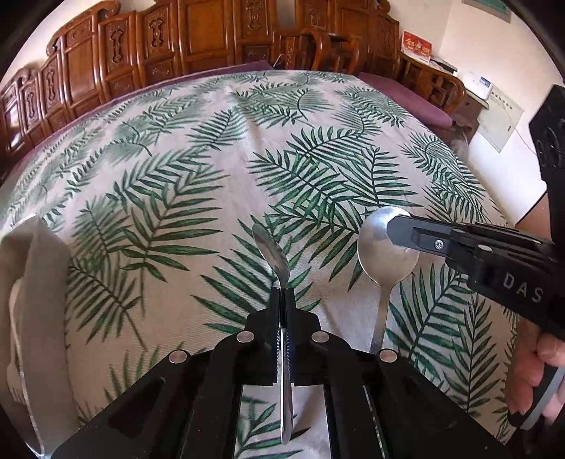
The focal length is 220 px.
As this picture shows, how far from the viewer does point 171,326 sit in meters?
0.12

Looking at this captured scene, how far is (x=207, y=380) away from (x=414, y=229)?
12.6cm

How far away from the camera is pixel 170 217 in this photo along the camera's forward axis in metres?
0.17

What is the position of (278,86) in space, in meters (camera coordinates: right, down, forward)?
(-0.006, -0.296, 0.341)

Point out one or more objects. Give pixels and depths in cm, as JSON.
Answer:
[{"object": "small spoon", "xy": [272, 252], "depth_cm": 14.2}, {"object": "leaf-print bench", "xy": [318, 141], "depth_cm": 23.5}, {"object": "bigger spoon", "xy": [387, 251], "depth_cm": 13.1}]

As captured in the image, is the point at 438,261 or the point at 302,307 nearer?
the point at 302,307

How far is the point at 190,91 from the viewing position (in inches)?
12.82

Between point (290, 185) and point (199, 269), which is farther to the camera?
point (290, 185)

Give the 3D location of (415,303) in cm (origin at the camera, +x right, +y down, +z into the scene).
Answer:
(10.1, 4.8, 13.8)

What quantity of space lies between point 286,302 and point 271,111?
0.27 m

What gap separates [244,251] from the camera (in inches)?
6.01

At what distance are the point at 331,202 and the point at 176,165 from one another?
162 millimetres

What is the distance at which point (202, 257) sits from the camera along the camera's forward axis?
0.15 meters

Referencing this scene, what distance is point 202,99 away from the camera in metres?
0.30

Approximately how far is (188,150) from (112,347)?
20.9 centimetres

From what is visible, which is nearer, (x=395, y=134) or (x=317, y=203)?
(x=317, y=203)

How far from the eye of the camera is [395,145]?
25.2 cm

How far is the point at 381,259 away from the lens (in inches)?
5.23
